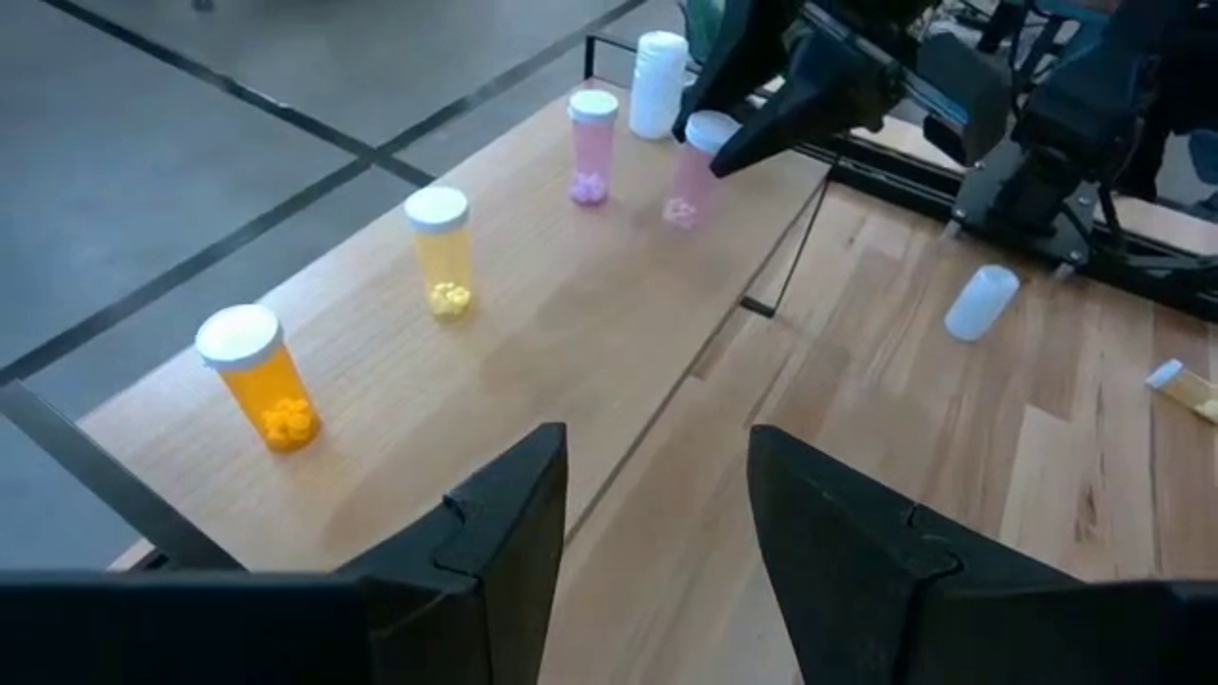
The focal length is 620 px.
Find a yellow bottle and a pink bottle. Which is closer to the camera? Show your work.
Yellow bottle: pixel (238, 341), depth: about 20.7 cm
Pink bottle: pixel (594, 103), depth: about 33.1 cm
Comparison: 20.7 < 33.1
Closer: yellow bottle
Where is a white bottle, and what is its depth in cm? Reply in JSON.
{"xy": [661, 58], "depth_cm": 38.8}
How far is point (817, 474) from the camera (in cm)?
8.4
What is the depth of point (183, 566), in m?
0.185
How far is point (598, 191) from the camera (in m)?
0.362
